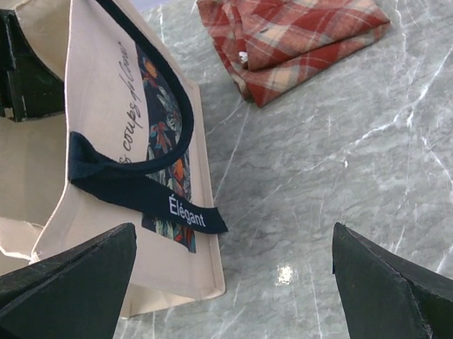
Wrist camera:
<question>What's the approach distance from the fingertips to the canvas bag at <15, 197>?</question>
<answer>141 millimeters</answer>
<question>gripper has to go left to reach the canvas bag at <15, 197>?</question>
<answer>yes</answer>
